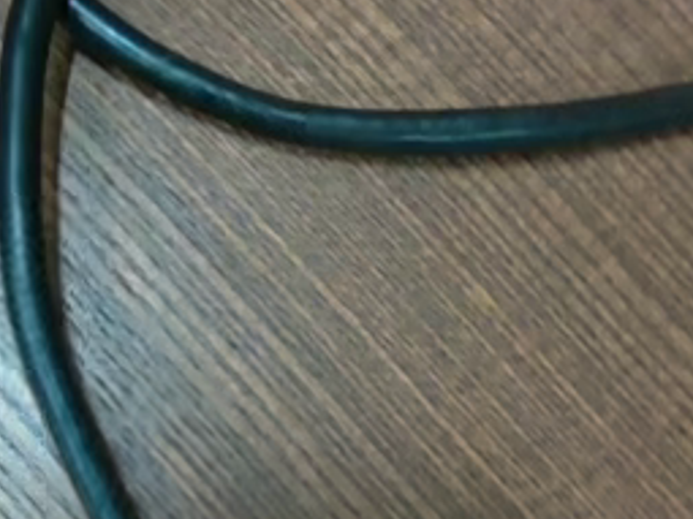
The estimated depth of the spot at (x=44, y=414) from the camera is 10.7 cm.
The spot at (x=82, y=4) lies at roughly 12.3 cm from the camera.
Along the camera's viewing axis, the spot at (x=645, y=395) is 13.1 cm out.
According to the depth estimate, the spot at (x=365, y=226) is 12.8 cm from the camera.
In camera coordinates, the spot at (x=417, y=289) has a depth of 12.7 cm.
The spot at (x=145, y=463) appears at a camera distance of 10.9 cm.
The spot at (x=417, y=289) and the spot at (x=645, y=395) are 3.6 cm apart.
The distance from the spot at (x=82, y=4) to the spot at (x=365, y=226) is 5.1 cm.
